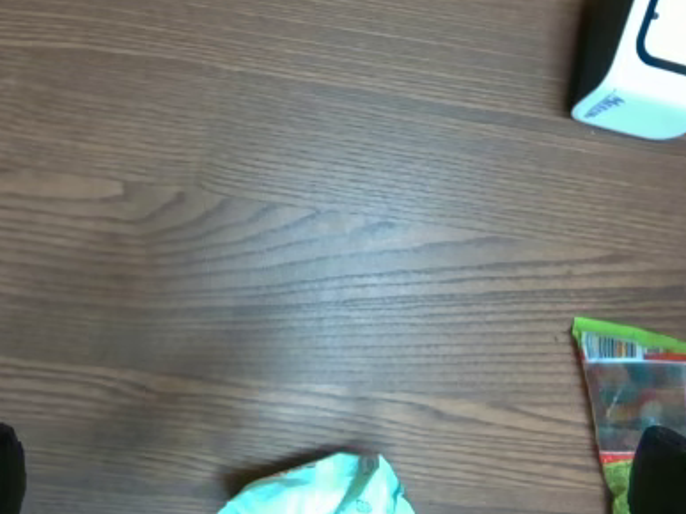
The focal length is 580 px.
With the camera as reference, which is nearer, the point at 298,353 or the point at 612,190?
the point at 298,353

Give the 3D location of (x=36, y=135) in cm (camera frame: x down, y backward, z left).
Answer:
(-8.1, -37.2, 20.4)

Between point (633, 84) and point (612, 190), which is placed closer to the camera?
point (633, 84)

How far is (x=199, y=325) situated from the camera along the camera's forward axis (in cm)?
38.4

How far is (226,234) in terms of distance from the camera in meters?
0.39

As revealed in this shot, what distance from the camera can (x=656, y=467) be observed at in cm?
8.6

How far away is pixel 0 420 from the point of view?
358 millimetres

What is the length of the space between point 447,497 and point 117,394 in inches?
9.35

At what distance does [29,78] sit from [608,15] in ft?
1.31

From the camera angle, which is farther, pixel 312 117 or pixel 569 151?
pixel 569 151

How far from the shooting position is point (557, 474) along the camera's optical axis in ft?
1.39

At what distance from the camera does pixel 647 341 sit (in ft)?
1.45

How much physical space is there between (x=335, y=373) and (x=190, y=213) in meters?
0.15

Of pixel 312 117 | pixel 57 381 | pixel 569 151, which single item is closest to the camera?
pixel 57 381

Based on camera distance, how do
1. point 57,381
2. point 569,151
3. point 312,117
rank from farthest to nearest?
point 569,151 → point 312,117 → point 57,381

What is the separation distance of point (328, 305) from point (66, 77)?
9.27 inches

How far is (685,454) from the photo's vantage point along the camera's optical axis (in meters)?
0.08

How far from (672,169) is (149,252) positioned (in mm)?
397

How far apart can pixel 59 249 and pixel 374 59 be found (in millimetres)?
255

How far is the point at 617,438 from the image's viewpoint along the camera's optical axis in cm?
43.1

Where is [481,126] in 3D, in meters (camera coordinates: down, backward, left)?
(-0.096, -0.428, -0.101)

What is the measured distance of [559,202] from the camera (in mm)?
435

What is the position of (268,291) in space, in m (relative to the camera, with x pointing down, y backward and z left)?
(0.024, -0.393, 0.051)
